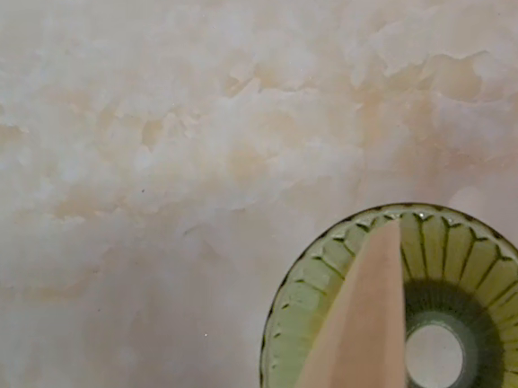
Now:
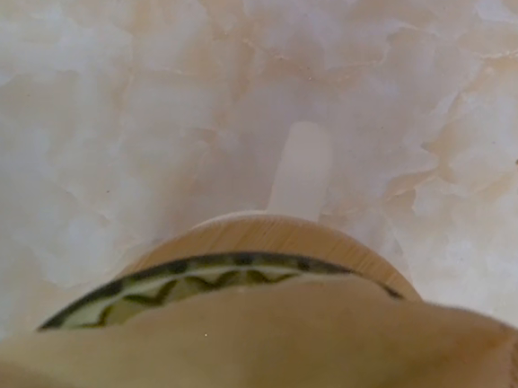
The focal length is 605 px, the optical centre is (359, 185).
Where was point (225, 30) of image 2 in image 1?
[422, 139]
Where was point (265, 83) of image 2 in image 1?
[450, 172]
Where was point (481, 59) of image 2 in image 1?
out of view
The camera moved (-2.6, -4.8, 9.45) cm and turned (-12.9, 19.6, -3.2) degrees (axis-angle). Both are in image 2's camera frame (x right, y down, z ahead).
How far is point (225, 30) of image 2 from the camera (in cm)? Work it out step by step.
In image 1: (422, 139)
Lens distortion: small, but non-square pixels can throw off triangulation
Depth ≈ 23.9 cm
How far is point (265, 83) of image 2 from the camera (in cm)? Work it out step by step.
In image 1: (450, 172)
Lens distortion: small, but non-square pixels can throw off triangulation
Depth ≈ 24.0 cm
